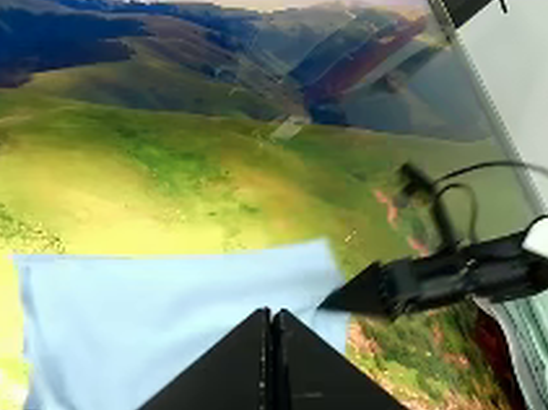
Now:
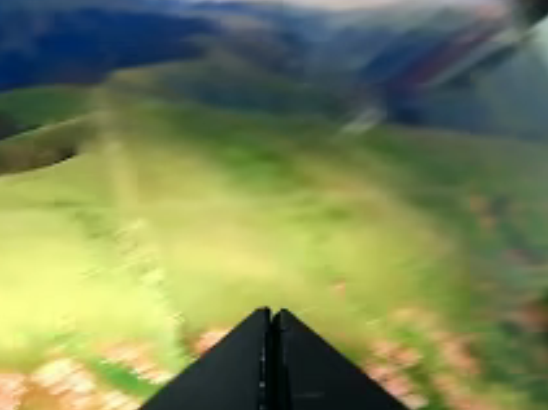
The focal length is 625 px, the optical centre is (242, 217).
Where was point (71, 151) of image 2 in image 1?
out of view
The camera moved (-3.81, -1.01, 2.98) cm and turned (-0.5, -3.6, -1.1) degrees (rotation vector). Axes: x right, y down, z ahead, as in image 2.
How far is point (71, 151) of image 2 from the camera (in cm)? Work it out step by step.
Match in image 1: out of view, so can't triangulate
Estimated depth ≈ 48.9 cm
